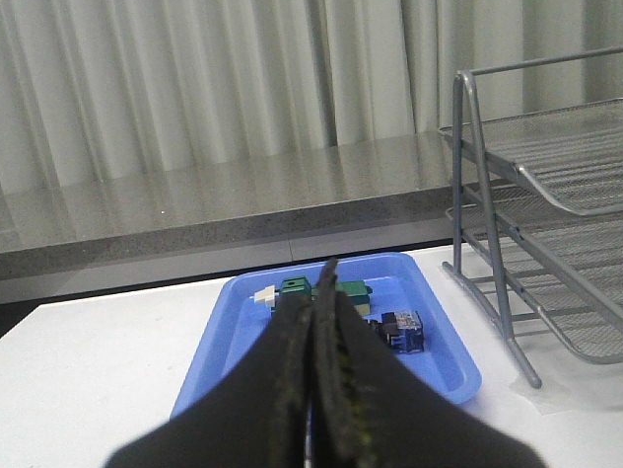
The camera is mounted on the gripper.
1. What's the range from the camera to the spot at (x=23, y=68)?
A: 4ft B: 22ft C: 12ft D: 7ft
A
2. Say which is nearer to the lens: the spot at (x=214, y=231) or the spot at (x=45, y=122).
A: the spot at (x=214, y=231) B: the spot at (x=45, y=122)
A
3. distance from camera to the spot at (x=108, y=120)?
A: 2ft B: 4ft
B
4. Which one is closer up, the spot at (x=44, y=102) or the spot at (x=474, y=370)?
A: the spot at (x=474, y=370) B: the spot at (x=44, y=102)
A
5. Could you check if the spot at (x=291, y=248) is closer to the camera than 2ft?
A: Yes B: No
B
6. Distance between the spot at (x=474, y=370) and the spot at (x=23, y=68) please
A: 8ft B: 2ft C: 4ft
C
